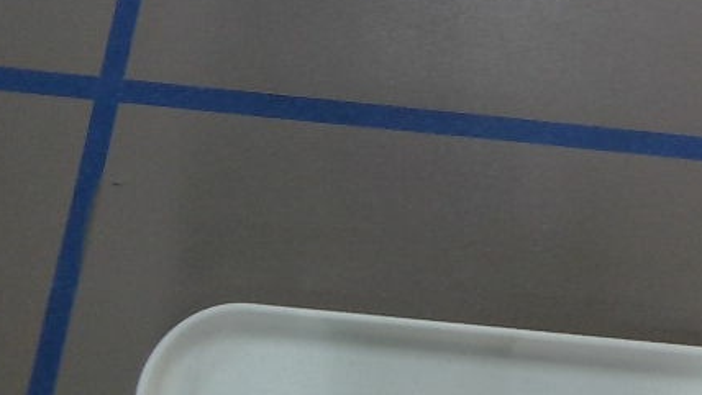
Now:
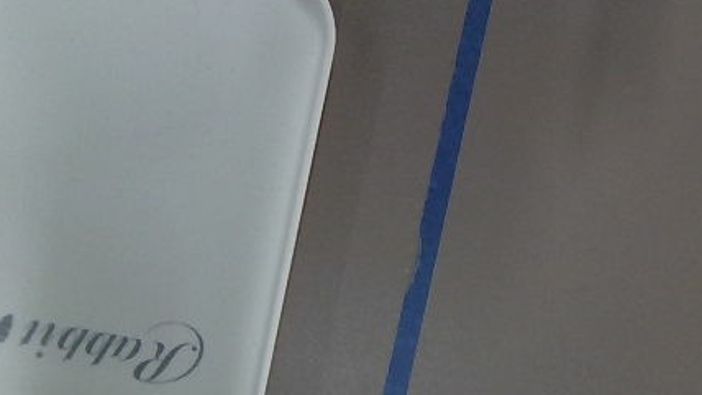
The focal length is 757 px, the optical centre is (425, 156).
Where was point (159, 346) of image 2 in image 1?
out of view
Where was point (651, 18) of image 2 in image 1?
out of view
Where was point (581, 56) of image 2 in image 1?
out of view
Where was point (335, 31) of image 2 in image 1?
out of view
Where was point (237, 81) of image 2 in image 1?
out of view
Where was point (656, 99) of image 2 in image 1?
out of view
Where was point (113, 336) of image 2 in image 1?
out of view
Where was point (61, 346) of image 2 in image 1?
out of view
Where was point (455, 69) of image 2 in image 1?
out of view
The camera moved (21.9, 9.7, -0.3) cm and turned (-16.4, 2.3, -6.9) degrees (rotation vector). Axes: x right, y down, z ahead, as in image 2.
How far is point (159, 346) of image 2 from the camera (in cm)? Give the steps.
Same point in image 1: out of view, so can't triangulate
Depth by eye ≈ 32.0 cm
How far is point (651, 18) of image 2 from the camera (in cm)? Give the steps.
Same point in image 1: out of view, so can't triangulate
Depth by eye ≈ 33.0 cm
